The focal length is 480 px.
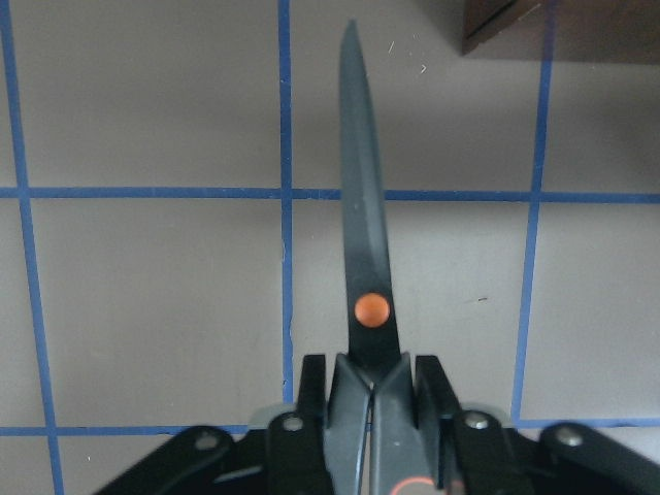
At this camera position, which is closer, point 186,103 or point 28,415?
point 186,103

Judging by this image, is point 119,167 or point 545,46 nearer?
point 545,46

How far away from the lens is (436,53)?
43.2 centimetres

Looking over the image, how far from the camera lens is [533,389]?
0.485 metres

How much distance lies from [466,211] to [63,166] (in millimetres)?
375

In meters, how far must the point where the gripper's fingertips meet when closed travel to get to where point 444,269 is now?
0.319

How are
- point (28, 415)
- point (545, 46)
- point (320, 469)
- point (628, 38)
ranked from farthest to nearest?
point (28, 415) → point (545, 46) → point (628, 38) → point (320, 469)

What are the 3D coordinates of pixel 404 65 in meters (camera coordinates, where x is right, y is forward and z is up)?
(0.063, 0.433, 0.164)

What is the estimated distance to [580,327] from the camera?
478 millimetres

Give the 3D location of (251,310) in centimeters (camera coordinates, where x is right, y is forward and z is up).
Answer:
(-8.1, 46.0, -6.3)

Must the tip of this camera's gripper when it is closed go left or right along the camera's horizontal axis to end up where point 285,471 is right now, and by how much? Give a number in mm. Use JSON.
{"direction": "left", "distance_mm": 21}

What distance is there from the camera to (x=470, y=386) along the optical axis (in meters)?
0.482

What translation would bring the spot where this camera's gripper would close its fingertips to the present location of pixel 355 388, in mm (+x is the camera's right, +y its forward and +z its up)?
(-6, -20, 17)

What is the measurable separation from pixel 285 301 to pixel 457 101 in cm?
24.7

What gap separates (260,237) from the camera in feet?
1.476

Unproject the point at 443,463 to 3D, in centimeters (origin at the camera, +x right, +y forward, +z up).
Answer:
(2.8, 12.3, -5.6)

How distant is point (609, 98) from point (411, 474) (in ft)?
1.435

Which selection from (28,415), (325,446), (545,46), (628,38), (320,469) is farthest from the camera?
(28,415)

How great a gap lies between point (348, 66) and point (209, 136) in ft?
1.038

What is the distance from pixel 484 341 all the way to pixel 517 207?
136mm

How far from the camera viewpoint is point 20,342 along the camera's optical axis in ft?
1.498

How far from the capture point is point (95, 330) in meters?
0.458

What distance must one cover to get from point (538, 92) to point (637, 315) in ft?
0.801

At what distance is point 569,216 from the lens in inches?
18.12

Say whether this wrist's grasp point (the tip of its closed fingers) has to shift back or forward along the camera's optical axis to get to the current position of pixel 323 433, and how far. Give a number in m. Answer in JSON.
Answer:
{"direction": "back", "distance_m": 0.027}

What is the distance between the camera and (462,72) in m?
0.436

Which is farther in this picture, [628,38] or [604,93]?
[604,93]
